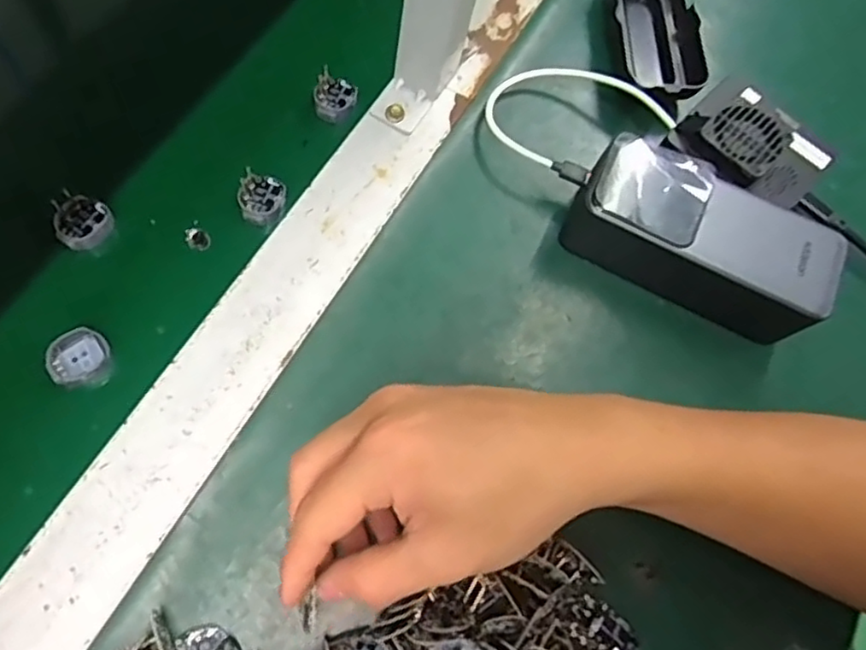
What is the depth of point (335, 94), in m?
0.41
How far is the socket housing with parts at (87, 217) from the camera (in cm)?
37.2
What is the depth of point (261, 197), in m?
0.38
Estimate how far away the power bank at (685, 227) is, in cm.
35.9
